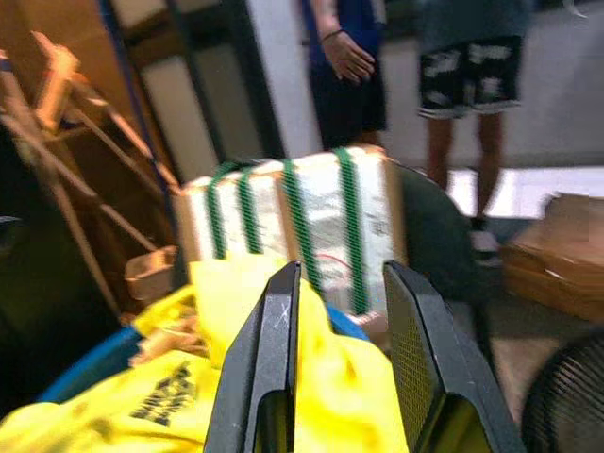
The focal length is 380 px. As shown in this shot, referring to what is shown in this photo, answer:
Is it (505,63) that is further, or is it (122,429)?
(505,63)

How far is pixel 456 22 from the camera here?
3.394 feet

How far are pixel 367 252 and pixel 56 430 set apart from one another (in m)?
0.281

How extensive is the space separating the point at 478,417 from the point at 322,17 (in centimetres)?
112.8

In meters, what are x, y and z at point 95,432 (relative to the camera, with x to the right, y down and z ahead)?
(-0.140, 0.143, 0.259)

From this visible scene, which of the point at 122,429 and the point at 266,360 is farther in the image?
the point at 122,429

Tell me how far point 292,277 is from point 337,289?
29.0cm

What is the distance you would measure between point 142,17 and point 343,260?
2.619 ft

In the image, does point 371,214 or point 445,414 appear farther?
point 371,214

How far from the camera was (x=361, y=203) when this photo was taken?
0.366m

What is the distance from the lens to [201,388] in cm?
28.5

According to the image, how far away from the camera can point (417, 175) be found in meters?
0.423

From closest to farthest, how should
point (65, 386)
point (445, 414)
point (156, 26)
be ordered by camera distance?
point (445, 414) < point (65, 386) < point (156, 26)

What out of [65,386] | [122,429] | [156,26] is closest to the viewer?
[122,429]

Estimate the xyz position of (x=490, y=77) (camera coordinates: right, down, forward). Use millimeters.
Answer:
(518, -398, 1050)

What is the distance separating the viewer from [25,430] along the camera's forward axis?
281mm

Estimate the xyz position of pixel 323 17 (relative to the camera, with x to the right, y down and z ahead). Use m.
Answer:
(0.057, -0.551, 1.026)

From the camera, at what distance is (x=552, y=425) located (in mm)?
418

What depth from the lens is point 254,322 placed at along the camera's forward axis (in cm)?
7.9

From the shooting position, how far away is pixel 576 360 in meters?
0.412

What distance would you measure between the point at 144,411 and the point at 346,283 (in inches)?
7.89

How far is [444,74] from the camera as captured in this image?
1.100 meters

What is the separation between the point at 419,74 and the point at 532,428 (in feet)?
3.213
